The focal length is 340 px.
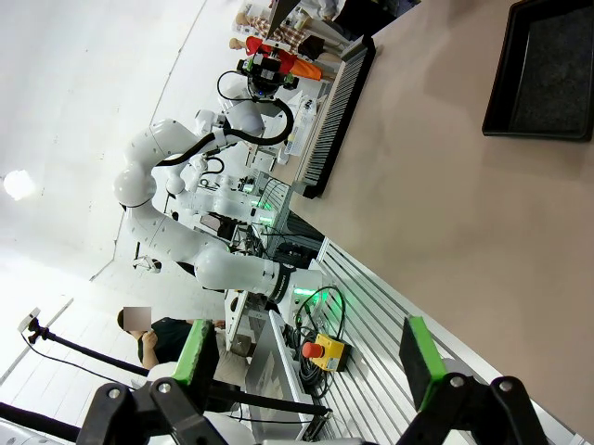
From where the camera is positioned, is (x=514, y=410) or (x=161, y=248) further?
(x=161, y=248)

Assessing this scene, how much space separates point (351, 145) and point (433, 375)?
0.739 m

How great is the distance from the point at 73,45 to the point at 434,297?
19.083 feet

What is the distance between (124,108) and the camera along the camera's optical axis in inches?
171.02

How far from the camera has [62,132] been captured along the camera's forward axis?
418.2 cm

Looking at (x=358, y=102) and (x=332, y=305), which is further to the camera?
(x=332, y=305)

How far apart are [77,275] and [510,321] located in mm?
5018

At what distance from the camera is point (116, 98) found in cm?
426.3

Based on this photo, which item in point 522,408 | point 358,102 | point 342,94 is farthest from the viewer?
point 342,94

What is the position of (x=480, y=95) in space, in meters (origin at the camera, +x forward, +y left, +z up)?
(0.371, -0.240, 0.178)

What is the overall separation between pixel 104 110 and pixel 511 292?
5429mm

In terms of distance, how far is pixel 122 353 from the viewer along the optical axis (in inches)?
119.43

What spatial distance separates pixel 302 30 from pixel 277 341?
3816mm

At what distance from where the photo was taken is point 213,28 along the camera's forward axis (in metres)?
4.233

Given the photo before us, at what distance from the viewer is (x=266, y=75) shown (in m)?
0.771

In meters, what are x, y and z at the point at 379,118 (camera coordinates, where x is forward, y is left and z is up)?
(0.670, -0.172, 0.237)

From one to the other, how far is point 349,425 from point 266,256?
1533 millimetres

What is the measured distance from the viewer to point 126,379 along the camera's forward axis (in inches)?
107.08

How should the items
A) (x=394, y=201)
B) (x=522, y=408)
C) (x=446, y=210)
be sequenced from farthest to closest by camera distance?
(x=394, y=201)
(x=446, y=210)
(x=522, y=408)

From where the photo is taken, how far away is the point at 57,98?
3986 mm

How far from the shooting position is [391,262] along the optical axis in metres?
0.469

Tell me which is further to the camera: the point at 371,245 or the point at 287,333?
the point at 287,333

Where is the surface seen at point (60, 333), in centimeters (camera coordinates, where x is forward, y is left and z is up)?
(277.9, 250.7, -109.6)
